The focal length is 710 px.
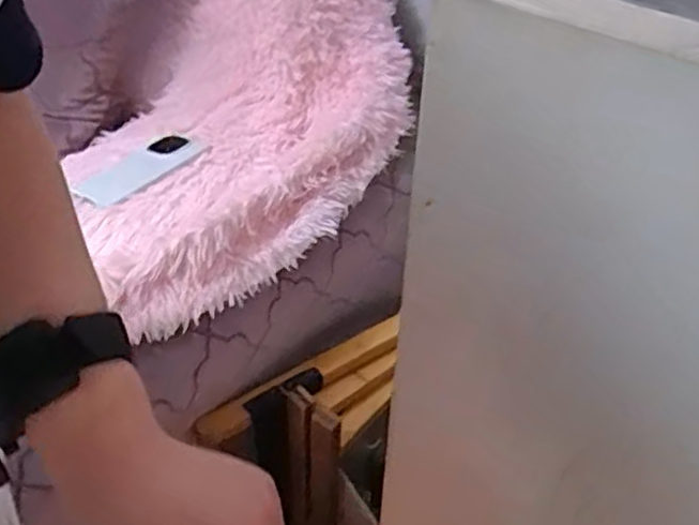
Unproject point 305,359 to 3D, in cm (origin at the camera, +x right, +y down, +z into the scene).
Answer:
(-5.5, 12.1, 89.2)

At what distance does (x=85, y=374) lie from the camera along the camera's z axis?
31.6cm

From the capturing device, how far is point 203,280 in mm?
738

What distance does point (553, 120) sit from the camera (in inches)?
12.38

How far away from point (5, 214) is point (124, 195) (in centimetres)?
54.7

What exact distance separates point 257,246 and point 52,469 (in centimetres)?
48.6

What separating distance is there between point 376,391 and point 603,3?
2.149ft

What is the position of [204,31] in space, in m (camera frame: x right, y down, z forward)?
(-0.231, -0.368, 1.134)

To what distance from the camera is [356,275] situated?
0.93 meters

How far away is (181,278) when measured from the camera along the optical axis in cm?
74.2

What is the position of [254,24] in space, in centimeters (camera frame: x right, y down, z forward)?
(-14.3, -35.9, 107.1)

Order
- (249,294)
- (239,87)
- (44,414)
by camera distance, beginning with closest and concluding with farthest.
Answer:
(44,414)
(249,294)
(239,87)

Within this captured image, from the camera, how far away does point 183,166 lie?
894 millimetres

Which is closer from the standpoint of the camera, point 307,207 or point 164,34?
point 307,207

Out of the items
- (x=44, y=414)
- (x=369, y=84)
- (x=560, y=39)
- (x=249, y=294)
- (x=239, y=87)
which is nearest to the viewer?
(x=560, y=39)

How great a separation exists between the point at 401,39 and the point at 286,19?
172mm

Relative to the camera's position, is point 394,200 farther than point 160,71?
No

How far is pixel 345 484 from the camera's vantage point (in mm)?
871

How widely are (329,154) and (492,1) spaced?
57.1 cm

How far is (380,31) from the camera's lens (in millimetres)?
1036

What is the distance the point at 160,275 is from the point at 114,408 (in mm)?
425

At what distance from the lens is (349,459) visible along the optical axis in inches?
34.62

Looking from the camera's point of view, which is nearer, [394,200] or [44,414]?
[44,414]
